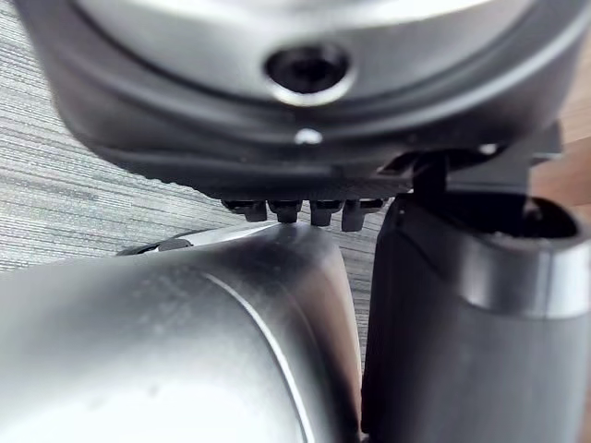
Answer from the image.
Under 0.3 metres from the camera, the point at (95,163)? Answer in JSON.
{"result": false}
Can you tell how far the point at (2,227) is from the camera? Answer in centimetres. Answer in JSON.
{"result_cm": 38.6}
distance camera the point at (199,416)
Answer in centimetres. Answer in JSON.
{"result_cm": 4.6}
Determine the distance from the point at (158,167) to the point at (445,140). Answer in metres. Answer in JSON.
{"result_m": 0.060}
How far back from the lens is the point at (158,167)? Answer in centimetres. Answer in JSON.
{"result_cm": 6.2}
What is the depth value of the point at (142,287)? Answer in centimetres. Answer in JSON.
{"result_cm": 6.0}
